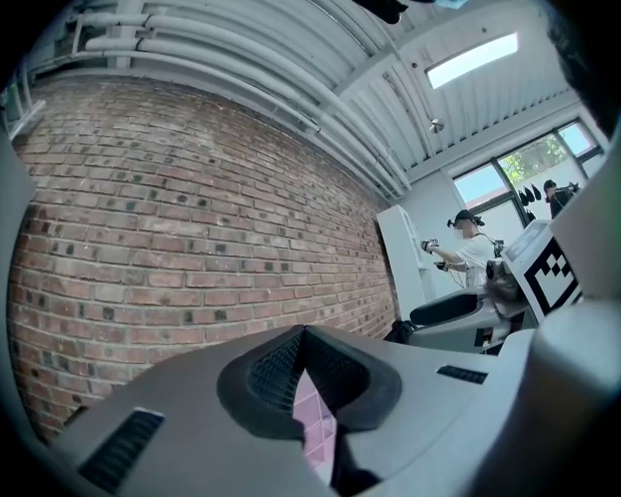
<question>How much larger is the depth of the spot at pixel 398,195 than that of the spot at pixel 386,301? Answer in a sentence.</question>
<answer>Depth difference is 1029 millimetres.</answer>
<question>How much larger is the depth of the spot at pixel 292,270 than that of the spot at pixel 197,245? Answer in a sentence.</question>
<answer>Depth difference is 240 millimetres.</answer>
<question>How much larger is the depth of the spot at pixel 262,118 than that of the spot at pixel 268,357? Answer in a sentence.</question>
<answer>Depth difference is 842 millimetres.</answer>
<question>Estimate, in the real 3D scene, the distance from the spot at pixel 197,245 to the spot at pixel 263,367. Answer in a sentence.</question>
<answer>I'd say 535 millimetres.</answer>
